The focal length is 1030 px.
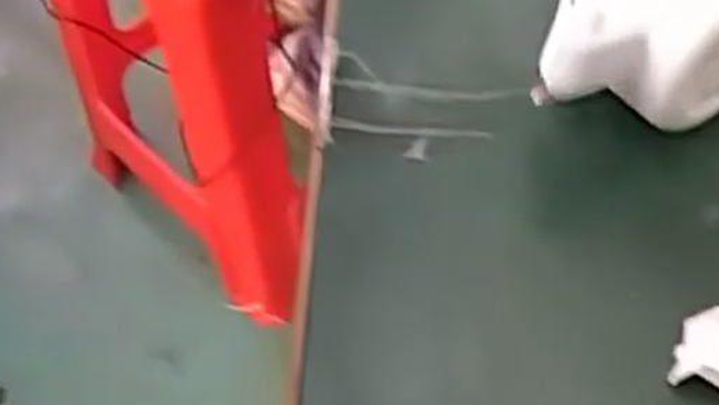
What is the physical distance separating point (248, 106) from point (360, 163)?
0.67 metres

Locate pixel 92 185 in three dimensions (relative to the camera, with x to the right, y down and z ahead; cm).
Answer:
(-33.9, -1.8, 137.8)

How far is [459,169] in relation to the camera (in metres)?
0.34

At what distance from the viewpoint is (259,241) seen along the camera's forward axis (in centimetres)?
108.4

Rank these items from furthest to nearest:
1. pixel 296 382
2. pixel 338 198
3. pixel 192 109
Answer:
pixel 192 109, pixel 338 198, pixel 296 382

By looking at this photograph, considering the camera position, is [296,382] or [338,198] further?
[338,198]

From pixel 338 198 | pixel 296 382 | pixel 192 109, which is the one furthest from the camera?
pixel 192 109

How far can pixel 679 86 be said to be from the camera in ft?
1.06

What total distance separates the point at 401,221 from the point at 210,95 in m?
0.66

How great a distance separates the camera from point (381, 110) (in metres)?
0.36

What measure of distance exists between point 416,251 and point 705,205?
0.10 meters

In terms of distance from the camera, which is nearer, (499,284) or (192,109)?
(499,284)

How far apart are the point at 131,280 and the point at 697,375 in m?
1.14

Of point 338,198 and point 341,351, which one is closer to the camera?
point 341,351

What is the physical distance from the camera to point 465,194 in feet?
1.11

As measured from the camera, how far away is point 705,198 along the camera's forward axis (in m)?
0.33

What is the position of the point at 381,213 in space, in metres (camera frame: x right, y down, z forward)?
(0.008, 0.004, 0.338)

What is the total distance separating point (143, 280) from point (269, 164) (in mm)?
394

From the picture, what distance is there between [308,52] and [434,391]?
2.440 ft

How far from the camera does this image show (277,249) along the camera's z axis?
1.08m

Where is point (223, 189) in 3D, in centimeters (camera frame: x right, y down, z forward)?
(-13.5, -1.1, 107.0)

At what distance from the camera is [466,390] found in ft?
0.98

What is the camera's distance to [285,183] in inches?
40.87
